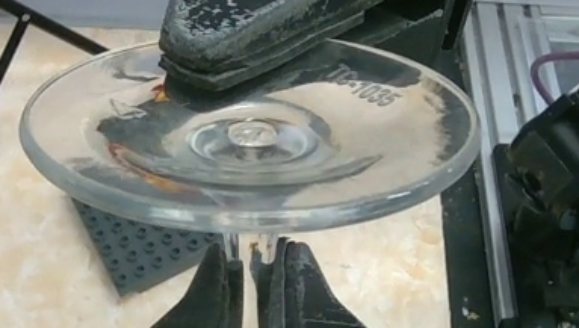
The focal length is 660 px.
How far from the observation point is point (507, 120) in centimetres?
65.8

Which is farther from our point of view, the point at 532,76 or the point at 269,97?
the point at 532,76

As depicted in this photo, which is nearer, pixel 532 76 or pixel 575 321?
pixel 575 321

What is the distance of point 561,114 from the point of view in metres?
0.465

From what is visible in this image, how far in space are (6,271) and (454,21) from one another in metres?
0.484

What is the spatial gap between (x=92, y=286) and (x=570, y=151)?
0.384m

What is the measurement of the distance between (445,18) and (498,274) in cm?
42.4

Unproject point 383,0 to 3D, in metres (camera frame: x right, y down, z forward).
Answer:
(0.022, -0.038, 0.154)

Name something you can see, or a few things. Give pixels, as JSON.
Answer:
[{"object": "wine glass", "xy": [336, 136]}]

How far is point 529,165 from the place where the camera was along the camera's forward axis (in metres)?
0.482

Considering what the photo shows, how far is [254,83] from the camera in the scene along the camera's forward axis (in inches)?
4.78

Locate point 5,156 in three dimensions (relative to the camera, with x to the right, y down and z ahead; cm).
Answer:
(-27.6, -0.7, 62.1)

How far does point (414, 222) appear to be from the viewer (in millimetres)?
585

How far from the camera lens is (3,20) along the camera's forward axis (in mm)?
762

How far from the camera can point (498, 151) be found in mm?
619

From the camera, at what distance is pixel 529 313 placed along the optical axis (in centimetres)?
51.9

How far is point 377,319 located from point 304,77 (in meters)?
0.429
